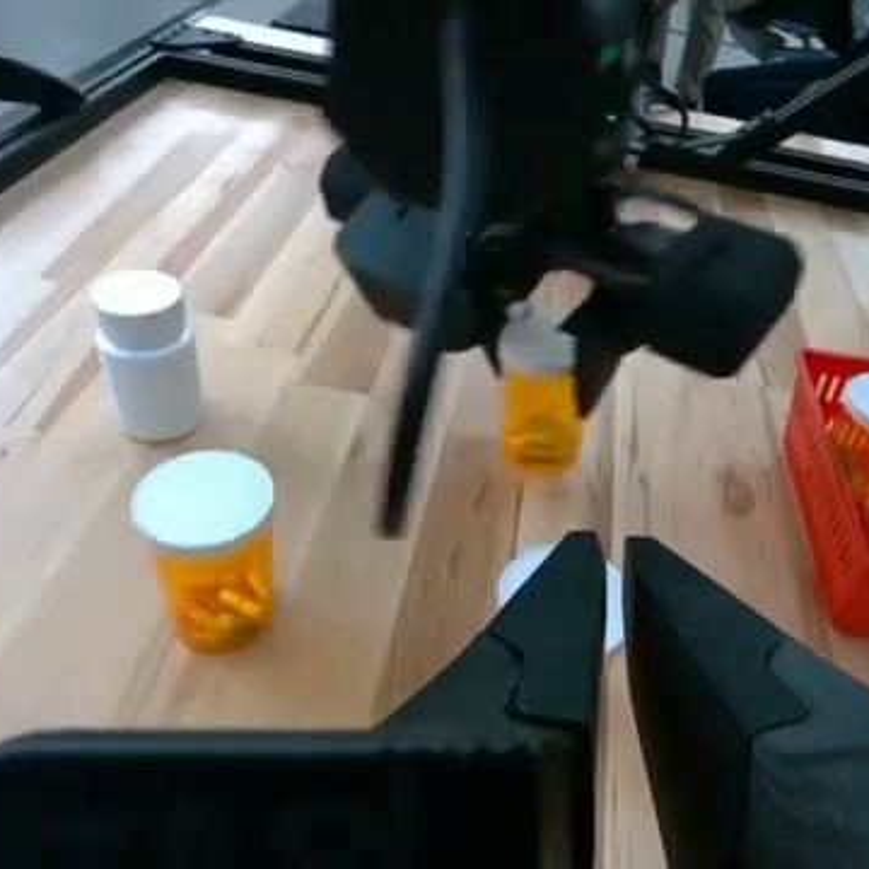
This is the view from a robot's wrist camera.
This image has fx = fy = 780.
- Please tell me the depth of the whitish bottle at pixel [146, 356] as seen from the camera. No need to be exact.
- 33 centimetres
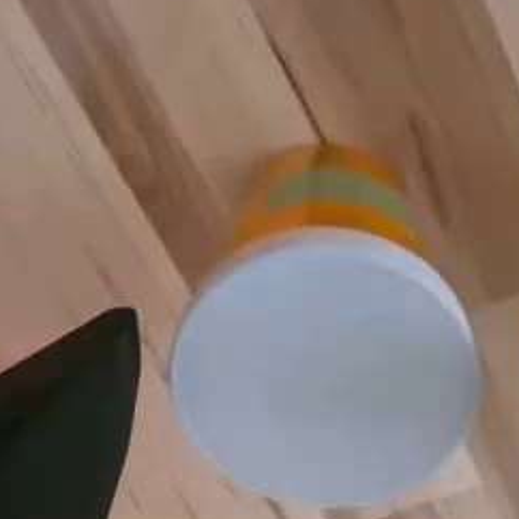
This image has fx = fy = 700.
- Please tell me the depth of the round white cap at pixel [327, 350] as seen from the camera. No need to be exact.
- 10 centimetres
